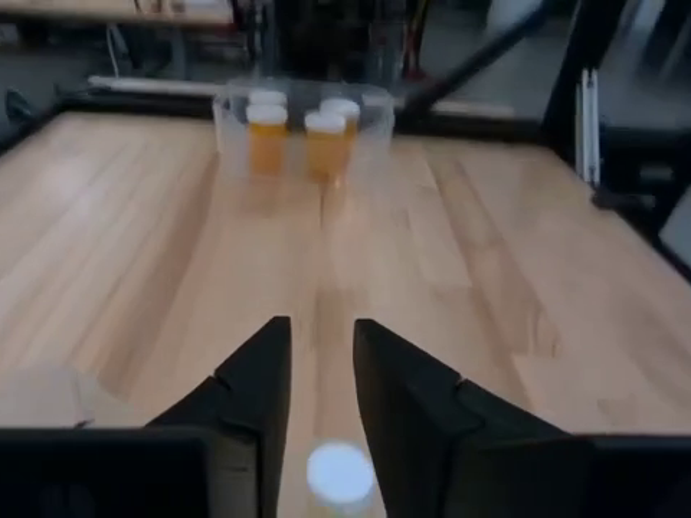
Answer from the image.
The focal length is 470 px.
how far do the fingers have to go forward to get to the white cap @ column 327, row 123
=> 16.7 inches
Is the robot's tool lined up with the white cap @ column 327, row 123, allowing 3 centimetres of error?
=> no
